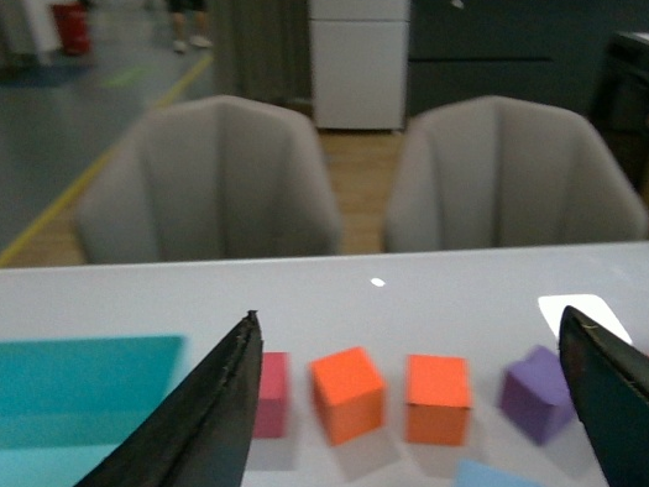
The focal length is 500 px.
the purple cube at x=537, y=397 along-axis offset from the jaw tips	23.2 centimeters.
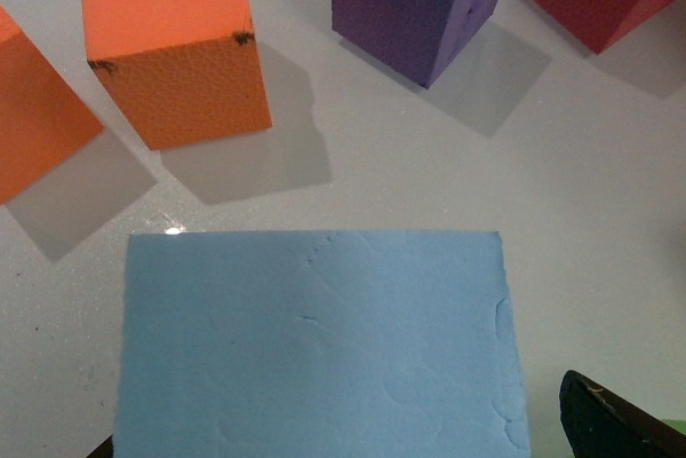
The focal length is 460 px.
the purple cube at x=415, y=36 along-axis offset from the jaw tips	15.0 centimeters.
